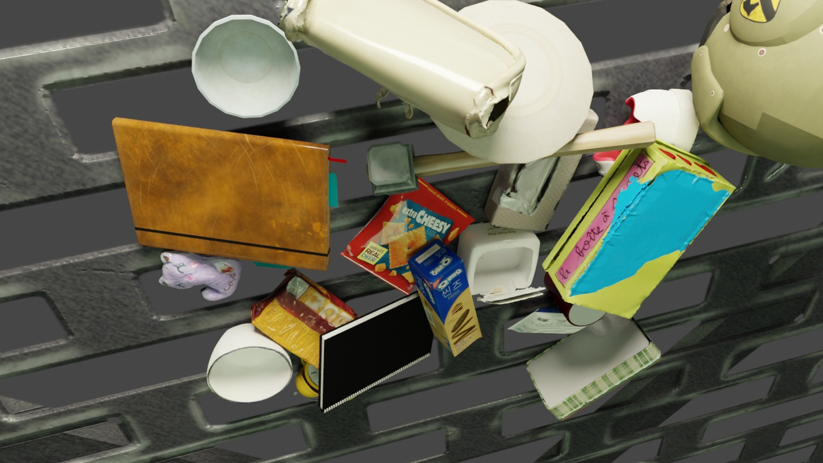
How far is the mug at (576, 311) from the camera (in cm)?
91.6
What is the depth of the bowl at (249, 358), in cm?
84.1
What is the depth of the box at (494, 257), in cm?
82.2
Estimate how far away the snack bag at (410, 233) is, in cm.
79.5
